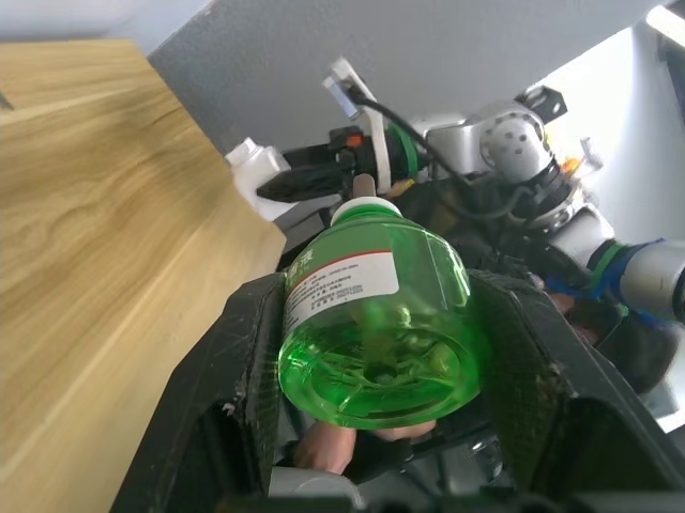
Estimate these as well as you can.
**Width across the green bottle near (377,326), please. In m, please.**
I'd estimate 0.034 metres.

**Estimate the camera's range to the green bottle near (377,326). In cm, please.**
The green bottle near (377,326) sits about 7.2 centimetres away.

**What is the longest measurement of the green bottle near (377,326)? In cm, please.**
That's around 5.8 centimetres.

